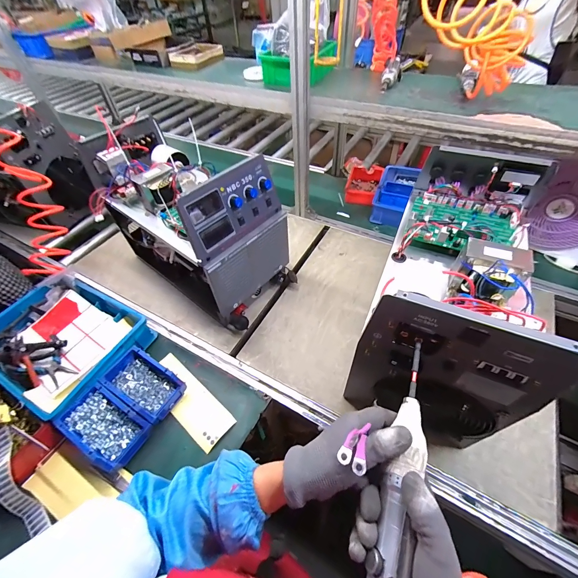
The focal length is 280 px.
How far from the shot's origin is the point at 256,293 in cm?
83.2

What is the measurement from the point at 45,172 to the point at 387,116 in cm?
117.0

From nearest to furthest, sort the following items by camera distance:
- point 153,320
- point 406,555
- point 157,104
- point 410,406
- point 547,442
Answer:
point 406,555, point 410,406, point 547,442, point 153,320, point 157,104

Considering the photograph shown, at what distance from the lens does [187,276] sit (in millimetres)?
844

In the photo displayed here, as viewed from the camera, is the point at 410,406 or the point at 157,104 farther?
the point at 157,104

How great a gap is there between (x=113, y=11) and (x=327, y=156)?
3.723 ft

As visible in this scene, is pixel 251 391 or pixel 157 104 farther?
pixel 157 104

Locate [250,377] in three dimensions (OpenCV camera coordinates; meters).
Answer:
(-0.096, 0.219, 0.705)

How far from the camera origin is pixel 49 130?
1.04 metres

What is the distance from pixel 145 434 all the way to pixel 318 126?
186.2 cm

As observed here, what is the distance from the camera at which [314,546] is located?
2.288 ft

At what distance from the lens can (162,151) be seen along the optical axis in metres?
0.85

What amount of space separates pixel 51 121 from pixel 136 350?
0.96 meters

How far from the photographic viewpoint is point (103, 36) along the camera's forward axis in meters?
1.26

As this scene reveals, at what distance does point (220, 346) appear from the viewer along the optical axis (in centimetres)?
77.0

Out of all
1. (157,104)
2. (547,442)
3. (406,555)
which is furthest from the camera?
(157,104)

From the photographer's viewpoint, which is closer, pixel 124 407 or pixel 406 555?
pixel 406 555

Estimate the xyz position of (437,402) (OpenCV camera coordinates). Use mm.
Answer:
(295, 225, 566)

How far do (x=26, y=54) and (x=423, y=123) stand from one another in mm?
1894

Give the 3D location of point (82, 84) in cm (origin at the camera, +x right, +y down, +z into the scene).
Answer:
(-128.2, -126.7, 176.4)

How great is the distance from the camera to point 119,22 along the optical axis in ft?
4.15

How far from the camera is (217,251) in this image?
24.56 inches

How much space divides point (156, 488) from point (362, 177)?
1260 mm
